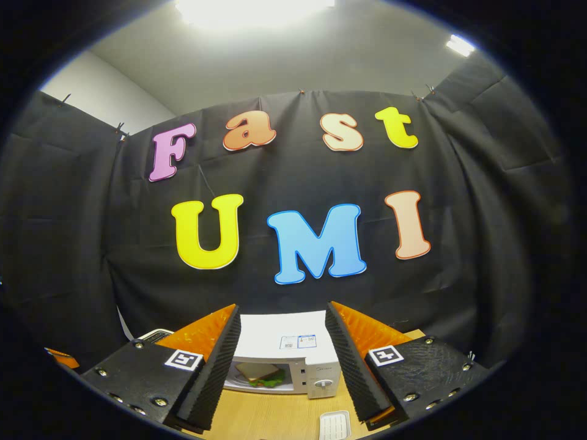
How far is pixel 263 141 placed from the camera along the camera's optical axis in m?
0.747

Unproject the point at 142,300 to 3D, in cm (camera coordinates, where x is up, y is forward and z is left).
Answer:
(-42.7, 63.6, 69.9)

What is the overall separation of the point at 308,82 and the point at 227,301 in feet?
7.029

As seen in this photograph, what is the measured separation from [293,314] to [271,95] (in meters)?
1.100

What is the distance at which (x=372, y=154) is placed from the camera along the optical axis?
2.458ft

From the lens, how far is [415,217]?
0.705m

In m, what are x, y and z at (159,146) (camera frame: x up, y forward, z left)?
(0.425, 0.747, 0.661)

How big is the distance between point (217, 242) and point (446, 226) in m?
0.966

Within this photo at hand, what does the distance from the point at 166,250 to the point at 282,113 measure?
851 millimetres

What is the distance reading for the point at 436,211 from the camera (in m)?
0.693

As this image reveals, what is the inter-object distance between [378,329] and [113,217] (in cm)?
113.6

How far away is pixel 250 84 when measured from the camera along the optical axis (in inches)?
59.14

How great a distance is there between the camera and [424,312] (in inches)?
24.55

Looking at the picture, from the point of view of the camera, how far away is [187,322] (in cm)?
63.5

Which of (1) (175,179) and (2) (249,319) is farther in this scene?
(1) (175,179)

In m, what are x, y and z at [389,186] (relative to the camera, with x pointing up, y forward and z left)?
(0.160, 0.733, -0.401)

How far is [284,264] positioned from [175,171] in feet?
2.162

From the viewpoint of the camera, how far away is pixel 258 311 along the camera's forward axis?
2.174 ft

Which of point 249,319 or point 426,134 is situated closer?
point 249,319

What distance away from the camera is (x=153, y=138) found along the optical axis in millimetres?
754
